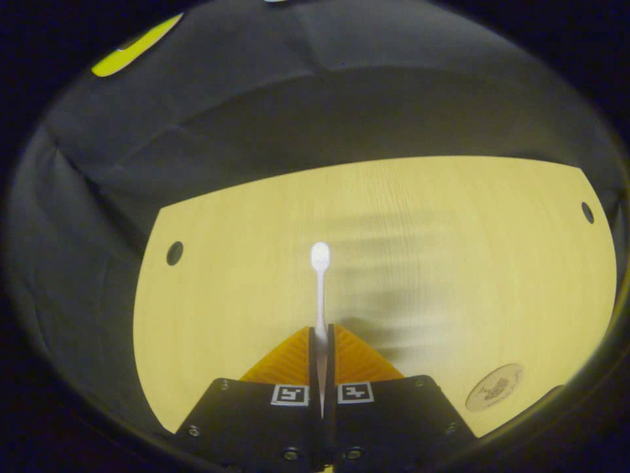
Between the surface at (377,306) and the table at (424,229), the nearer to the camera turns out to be the surface at (377,306).
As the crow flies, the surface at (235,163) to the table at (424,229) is 46cm.
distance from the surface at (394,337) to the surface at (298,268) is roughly 17cm
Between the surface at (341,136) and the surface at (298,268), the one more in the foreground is the surface at (298,268).
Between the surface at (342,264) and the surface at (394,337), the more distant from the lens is the surface at (342,264).
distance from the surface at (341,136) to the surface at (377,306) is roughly 37cm
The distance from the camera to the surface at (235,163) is 49cm.
